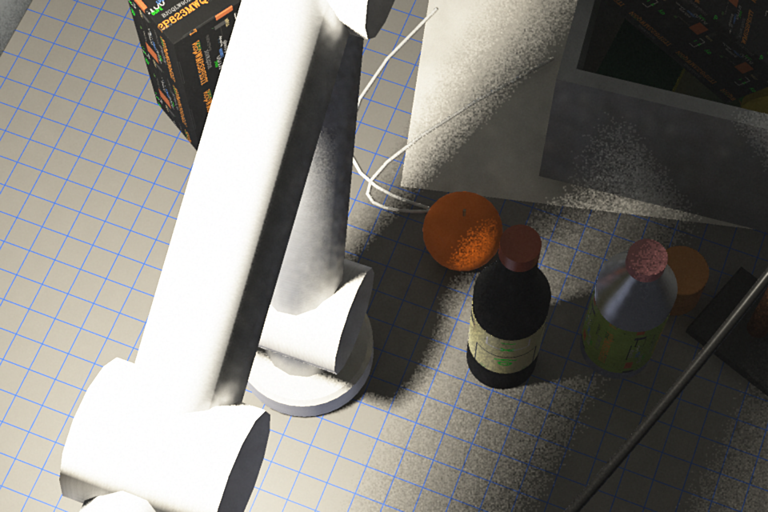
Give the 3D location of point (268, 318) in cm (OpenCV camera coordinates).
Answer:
(-8.8, 4.7, 118.2)

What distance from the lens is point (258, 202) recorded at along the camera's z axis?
2.915ft

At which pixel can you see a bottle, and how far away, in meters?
[509,312], 1.171 meters

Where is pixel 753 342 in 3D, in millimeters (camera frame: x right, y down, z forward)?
(311, 73, 1310)

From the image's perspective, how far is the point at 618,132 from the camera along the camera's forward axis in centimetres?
128.5

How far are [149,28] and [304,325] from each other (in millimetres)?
287

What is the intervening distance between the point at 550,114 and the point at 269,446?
1.188 ft

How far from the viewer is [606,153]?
132.2 cm

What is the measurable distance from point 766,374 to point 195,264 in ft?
1.97

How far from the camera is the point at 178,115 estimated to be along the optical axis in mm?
1382

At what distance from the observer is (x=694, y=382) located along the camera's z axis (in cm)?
131.2

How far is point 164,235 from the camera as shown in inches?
54.05

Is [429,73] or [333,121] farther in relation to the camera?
[429,73]

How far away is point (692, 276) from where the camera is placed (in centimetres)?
130.1

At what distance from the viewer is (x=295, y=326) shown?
1.18 m

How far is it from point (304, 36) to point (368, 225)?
493 mm

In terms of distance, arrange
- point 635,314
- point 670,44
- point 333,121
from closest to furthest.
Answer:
1. point 333,121
2. point 635,314
3. point 670,44

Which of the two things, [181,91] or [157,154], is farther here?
[157,154]
